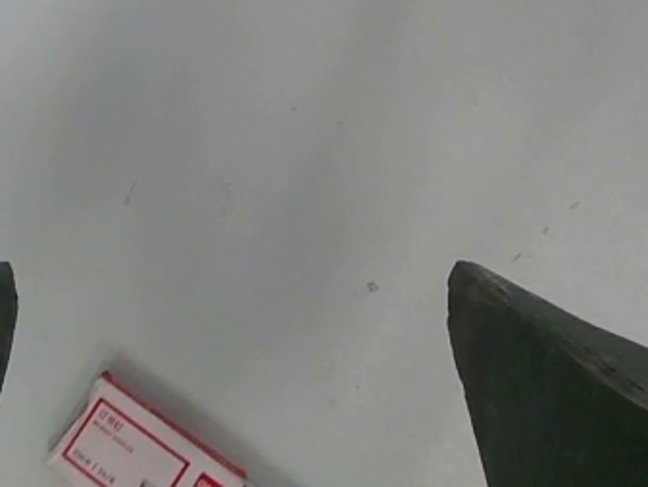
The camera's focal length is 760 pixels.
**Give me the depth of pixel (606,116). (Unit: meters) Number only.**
0.309

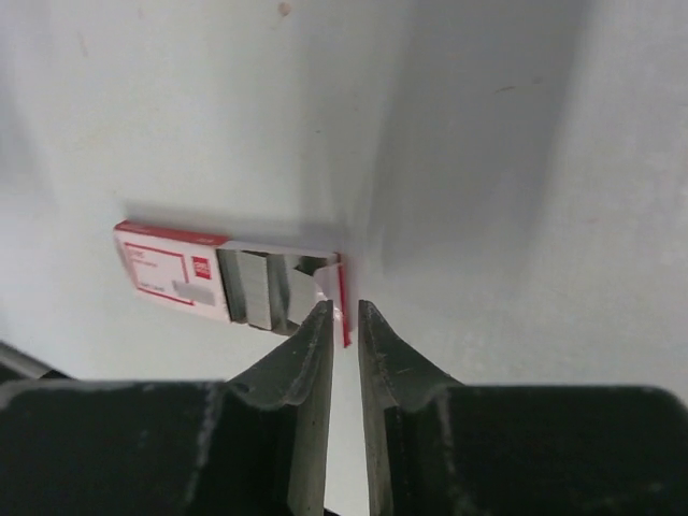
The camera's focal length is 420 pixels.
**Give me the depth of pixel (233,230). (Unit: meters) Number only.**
0.182

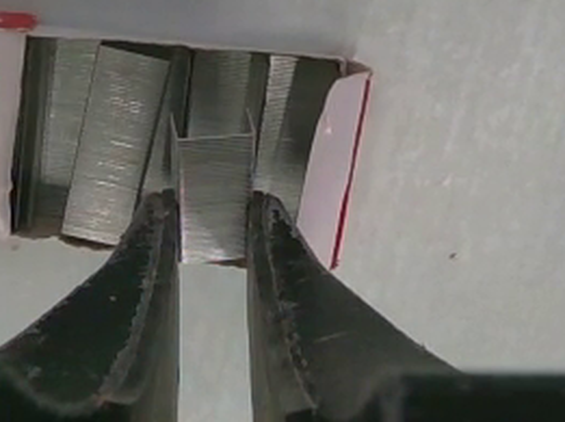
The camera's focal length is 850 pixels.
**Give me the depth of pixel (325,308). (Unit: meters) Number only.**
0.096

